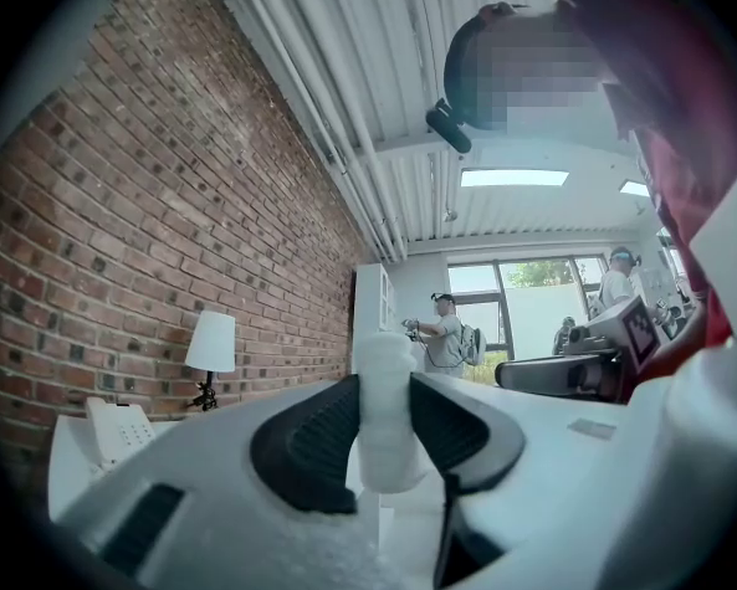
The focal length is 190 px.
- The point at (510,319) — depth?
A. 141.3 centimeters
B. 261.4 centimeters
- B.
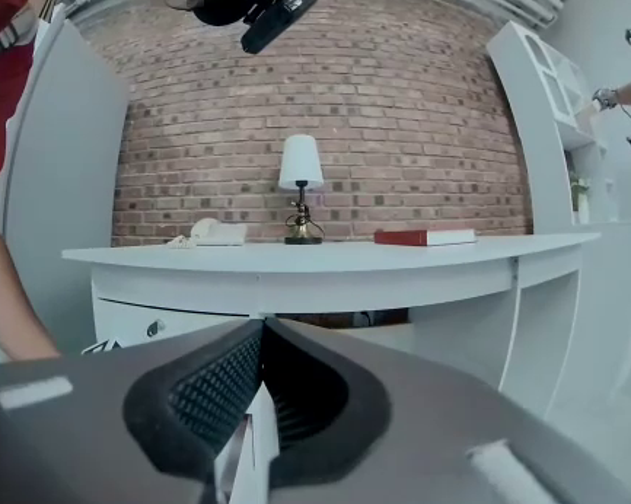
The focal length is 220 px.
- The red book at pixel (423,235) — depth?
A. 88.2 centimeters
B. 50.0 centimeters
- B.
